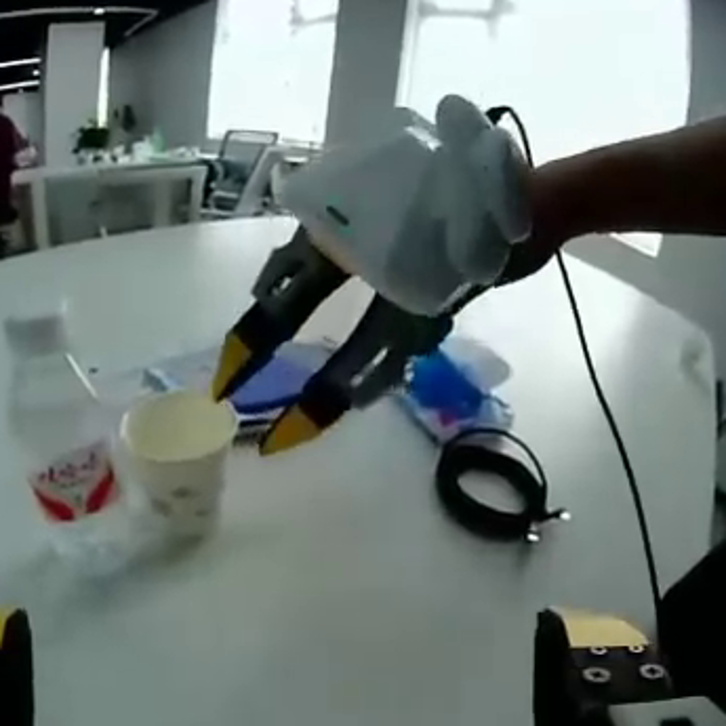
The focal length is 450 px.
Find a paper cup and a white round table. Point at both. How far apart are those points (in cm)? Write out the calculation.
Paper cup: pixel (175, 464), depth ≈ 24.9 cm
White round table: pixel (348, 651), depth ≈ 23.5 cm
Difference in the image plane ≈ 14.8 cm
Depth difference = 24.9 - 23.5 = 1.4 cm
Total distance = √(difference in the image plane² + depth difference²) = √(14.8² + 1.4²) = 14.9 cm
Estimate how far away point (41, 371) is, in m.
0.182
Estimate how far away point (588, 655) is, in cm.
7.2
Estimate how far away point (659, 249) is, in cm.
145.8
